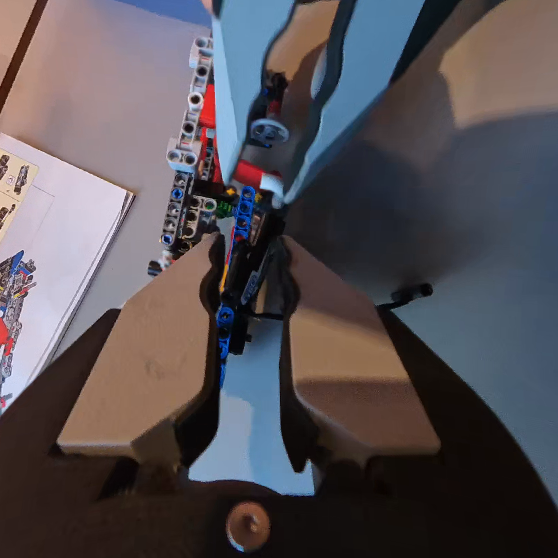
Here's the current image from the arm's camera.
Operator: I'd like to know the distance between the Lego assembly seen at (194, 140) and the white table seen at (522, 261). (Unit: cm) Return JSON.
Robot: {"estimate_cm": 19.9}
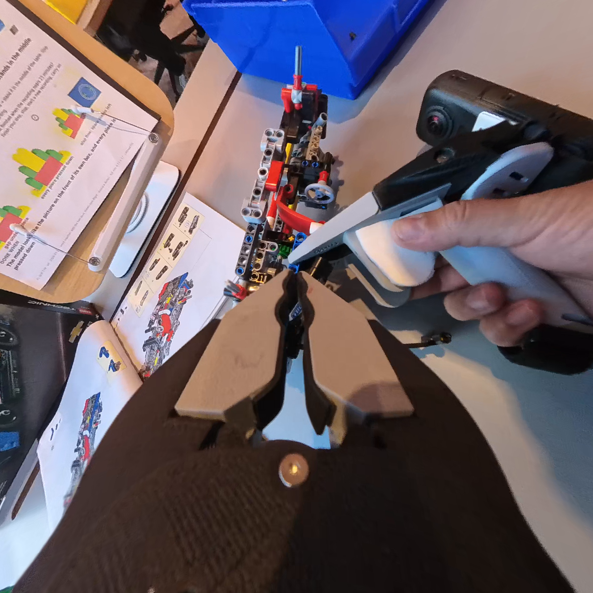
Operator: I'd like to know the distance between the black box seen at (32, 353) and the blue bin seen at (304, 38). (Unit: cm) Return JSON.
Robot: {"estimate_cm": 57.5}
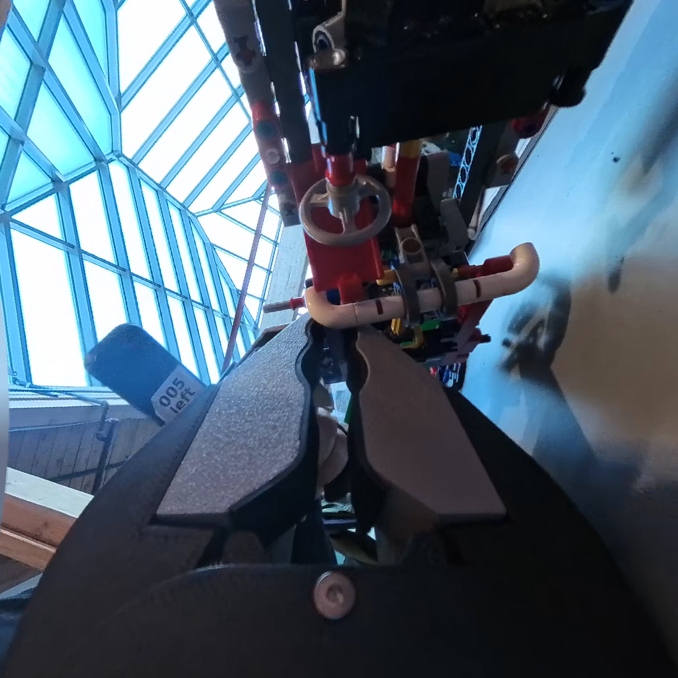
Operator: I'd like to know the distance between pixel (306, 469) and the cream curved bar seen at (438, 299). (Unit: cm) Return JSON.
Robot: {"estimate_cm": 6.5}
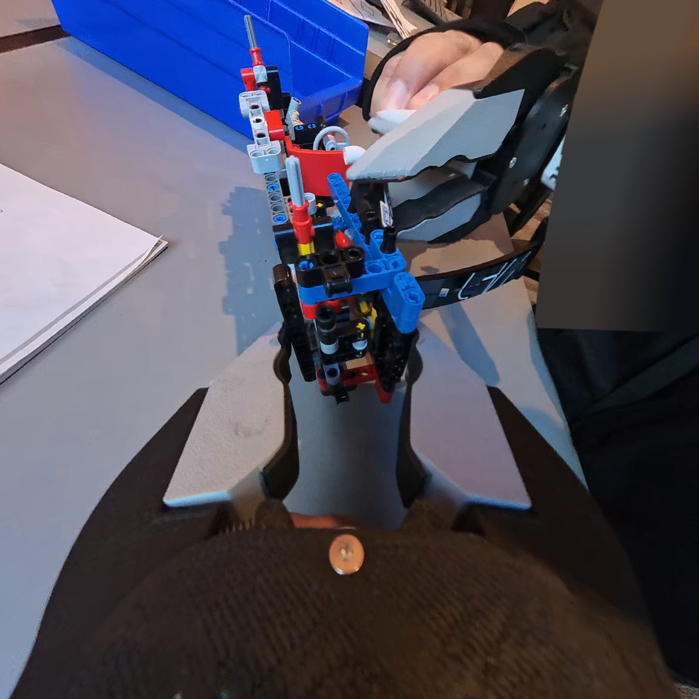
Operator: I'd like to know the distance between pixel (128, 453) and the blue beam seen at (353, 223). (Unit: cm) Return JSON.
Robot: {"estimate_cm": 15.4}
